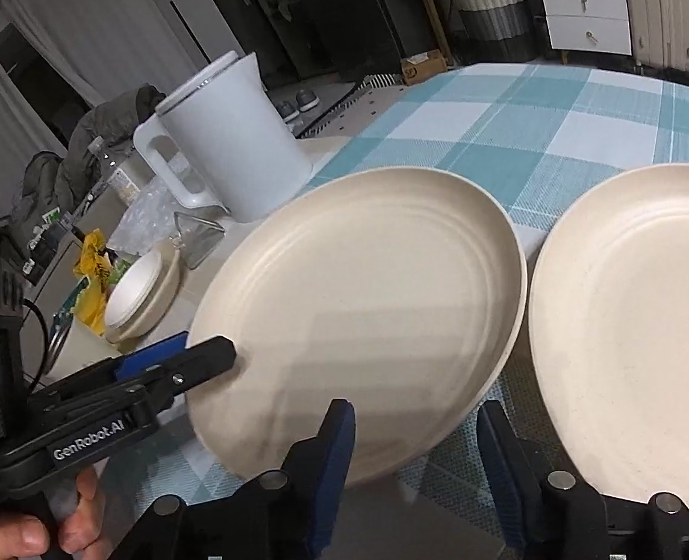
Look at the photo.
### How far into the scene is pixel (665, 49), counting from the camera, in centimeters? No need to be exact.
84 centimeters.

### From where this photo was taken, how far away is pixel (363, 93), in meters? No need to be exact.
1.99 meters, roughly.

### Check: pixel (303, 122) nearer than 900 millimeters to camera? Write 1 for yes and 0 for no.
0

